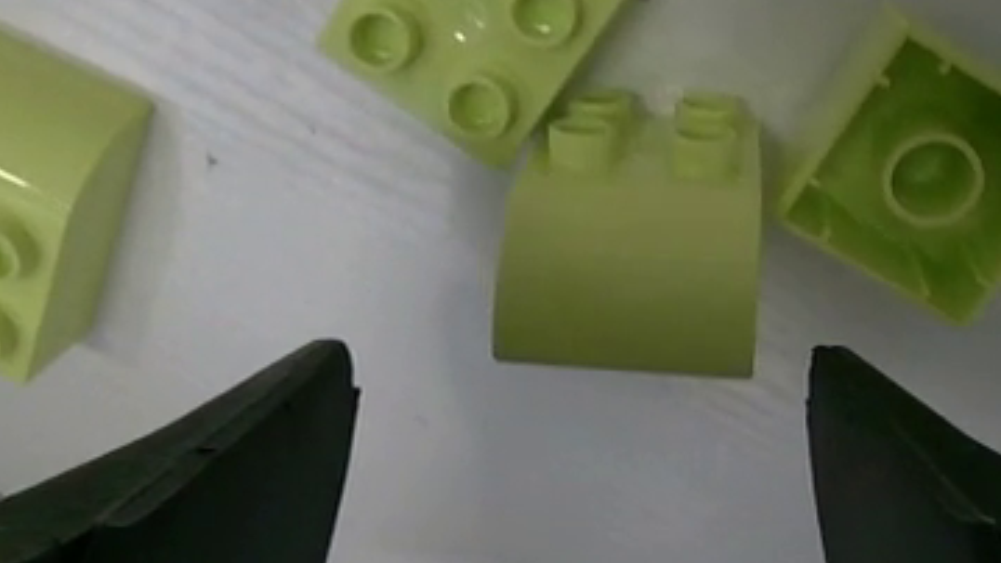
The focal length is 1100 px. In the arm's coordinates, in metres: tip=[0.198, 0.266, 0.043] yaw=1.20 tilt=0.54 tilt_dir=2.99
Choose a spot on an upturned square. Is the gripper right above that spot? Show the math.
Upturned square: at (935, 160)
Where the gripper would land: (609, 282)
Offset right in the picture ≈ 0.046 m
Offset up in the picture ≈ 0.028 m
Picture right, in the arm's axes = (cos(yaw), sin(yaw)) = (cos(1.20), sin(1.20)) = (0.362, 0.932)
Picture up, in the arm's axes = (-sin(yaw), cos(yaw)) = (-0.932, 0.362)
Move = offset right · picture right + offset up · picture up = 0.046 · (0.362, 0.932) + 0.028 · (-0.932, 0.362) = (-0.009, 0.053) m
Goal = tip + move = (0.198, 0.266) + (-0.009, 0.053) = (0.189, 0.319) m
Distance to move = √((-0.009)² + 0.053²) = 0.054 m
Lined up (within 0.02 m)? 0.054 ≥ 0.02, so no
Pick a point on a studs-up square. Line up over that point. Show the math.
Studs-up square: at (478, 4)
Where the gripper would land: (609, 282)
Offset right in the picture ≈ -0.015 m
Offset up in the picture ≈ 0.048 m
Picture right, in the arm's axes = (cos(yaw), sin(yaw)) = (cos(1.20), sin(1.20)) = (0.362, 0.932)
Picture up, in the arm's axes = (-sin(yaw), cos(yaw)) = (-0.932, 0.362)
Move = offset right · picture right + offset up · picture up = -0.015 · (0.362, 0.932) + 0.048 · (-0.932, 0.362) = (-0.050, 0.003) m
Goal = tip + move = (0.198, 0.266) + (-0.050, 0.003) = (0.148, 0.269) m
Distance to move = √((-0.050)² + 0.003²) = 0.050 m
Lined up before the move (within 0.02 m)? 0.050 ≥ 0.02, so no
